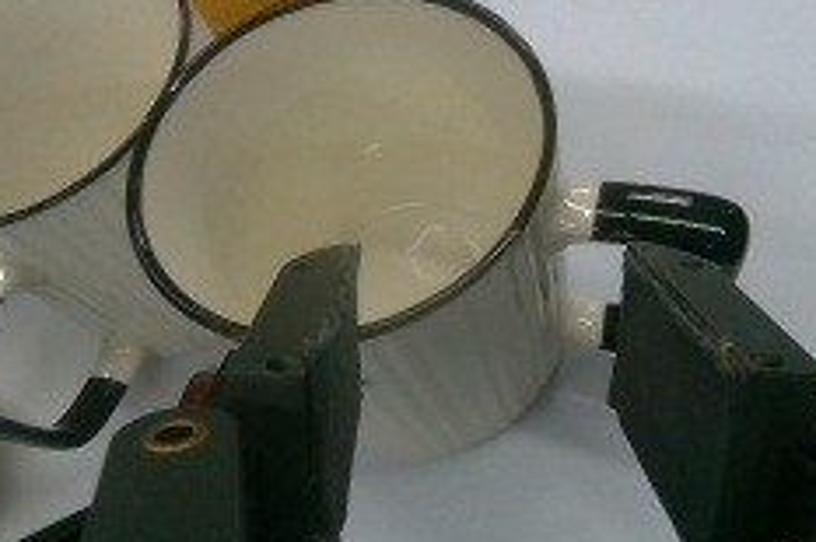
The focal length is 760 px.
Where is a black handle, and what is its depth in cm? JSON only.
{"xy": [684, 222], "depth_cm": 14.4}
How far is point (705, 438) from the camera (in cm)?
7.8
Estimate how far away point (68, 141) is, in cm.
24.7
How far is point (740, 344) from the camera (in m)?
0.07
